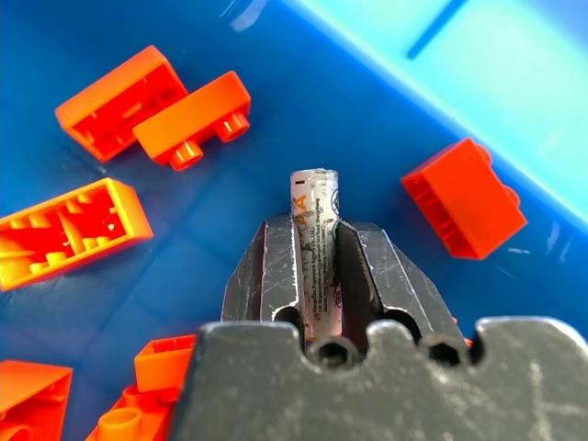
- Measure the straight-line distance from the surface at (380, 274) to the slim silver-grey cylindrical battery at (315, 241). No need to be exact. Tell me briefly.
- Roughly 31 millimeters.
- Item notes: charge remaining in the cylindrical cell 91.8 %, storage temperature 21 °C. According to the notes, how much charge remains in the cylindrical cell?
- 91.8 %
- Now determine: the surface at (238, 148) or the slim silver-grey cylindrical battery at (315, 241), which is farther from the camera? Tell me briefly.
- The surface at (238, 148), by depth.
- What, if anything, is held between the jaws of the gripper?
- The gripper is holding a slim cylindrical battery with a printed pale wrapper.
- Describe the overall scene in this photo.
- A dark gripper reaches down over a blue surface, with a slim cylindrical battery between its jaws. Several orange and red toy building bricks lie scattered around it, some showing their hollow undersides. A lighter blue area runs across the upper right corner.
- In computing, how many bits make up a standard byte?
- Eight bits
